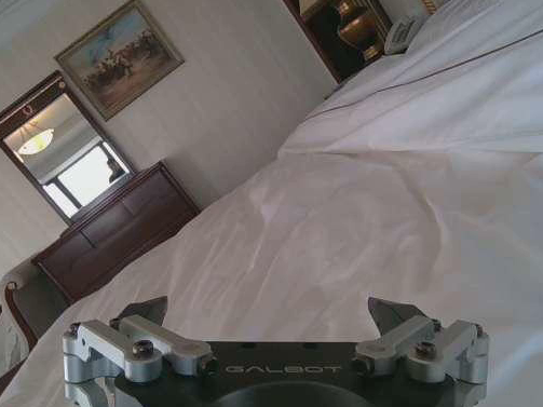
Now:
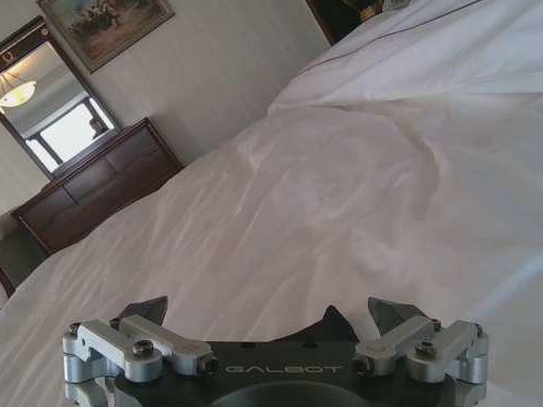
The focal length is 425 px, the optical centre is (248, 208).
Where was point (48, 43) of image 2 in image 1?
[65, 95]
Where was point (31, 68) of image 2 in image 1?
[50, 118]
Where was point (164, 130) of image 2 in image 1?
[178, 172]
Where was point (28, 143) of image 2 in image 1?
[46, 188]
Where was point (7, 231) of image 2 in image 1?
[27, 278]
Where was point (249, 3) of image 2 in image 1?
[256, 47]
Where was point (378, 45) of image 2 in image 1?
[379, 98]
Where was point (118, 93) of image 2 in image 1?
[132, 138]
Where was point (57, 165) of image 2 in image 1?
[76, 210]
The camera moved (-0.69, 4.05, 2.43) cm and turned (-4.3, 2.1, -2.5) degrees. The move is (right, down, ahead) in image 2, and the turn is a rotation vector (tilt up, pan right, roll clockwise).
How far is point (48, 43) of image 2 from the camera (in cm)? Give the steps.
Match in image 1: (65, 95)
Lens distortion: small
With the camera's turn undone = (65, 95) rotated by (4.3, -2.1, 2.5) degrees = (48, 49)
Parallax in y = 49 - 43 = 6 px, too small to triangulate
Estimated depth ≈ 306.2 cm
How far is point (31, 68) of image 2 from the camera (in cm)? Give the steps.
Match in image 1: (50, 118)
Lens distortion: small
With the camera's turn undone = (50, 118) rotated by (4.3, -2.1, 2.5) degrees = (31, 73)
Parallax in y = 73 - 68 = 5 px, too small to triangulate
Estimated depth ≈ 308.1 cm
